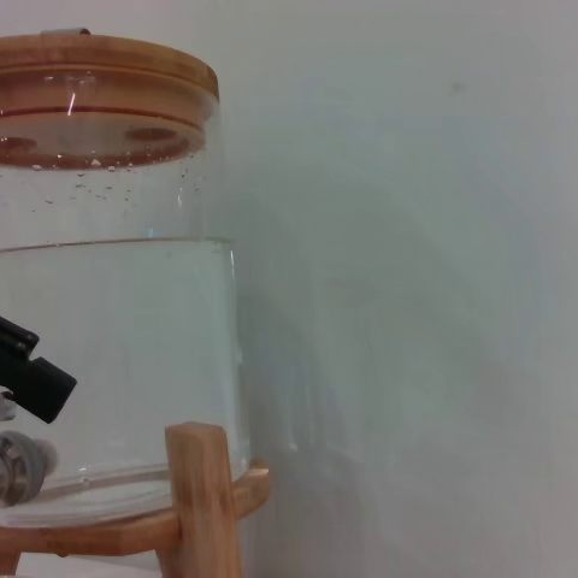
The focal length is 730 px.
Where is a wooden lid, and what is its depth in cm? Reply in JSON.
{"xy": [75, 98], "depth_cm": 33.7}
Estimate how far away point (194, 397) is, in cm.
36.3
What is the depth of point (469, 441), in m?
0.438
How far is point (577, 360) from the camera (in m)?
0.406
